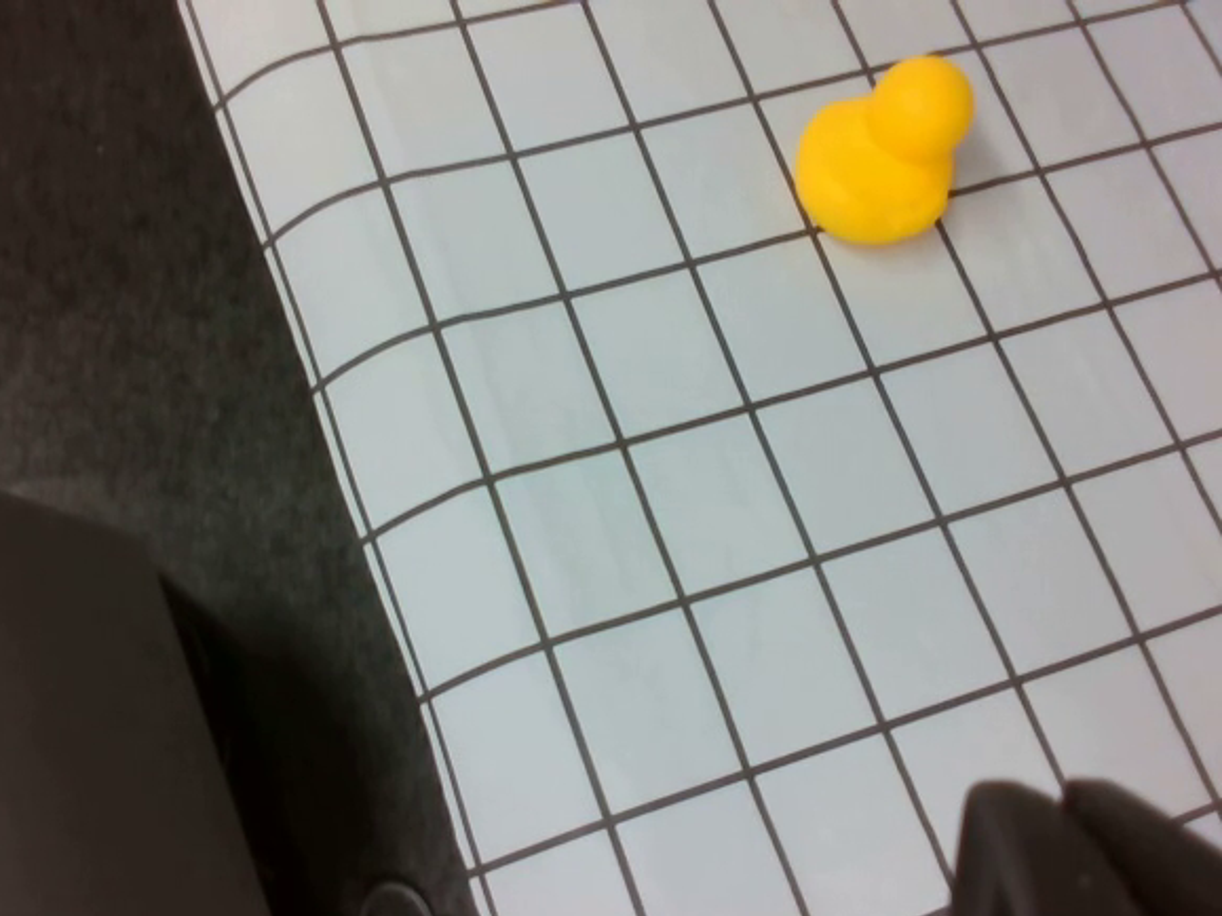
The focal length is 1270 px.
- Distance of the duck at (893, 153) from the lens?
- Approx. 37.5 centimetres
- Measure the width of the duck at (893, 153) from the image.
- Approx. 4.4 centimetres
